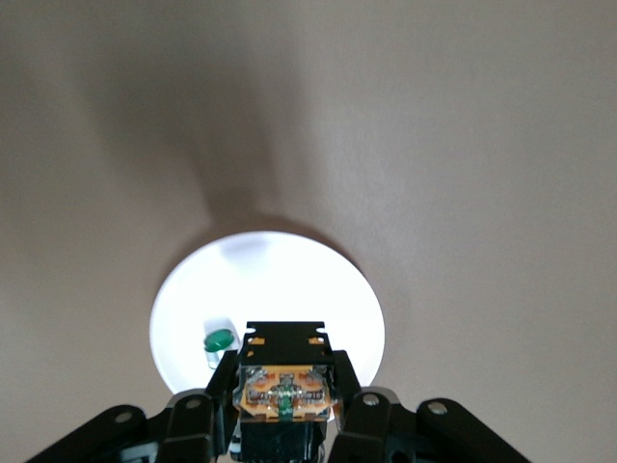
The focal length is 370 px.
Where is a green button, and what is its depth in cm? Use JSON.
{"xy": [219, 340], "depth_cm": 28.1}
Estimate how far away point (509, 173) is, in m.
0.277
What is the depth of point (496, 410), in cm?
34.1
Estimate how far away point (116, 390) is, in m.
0.321
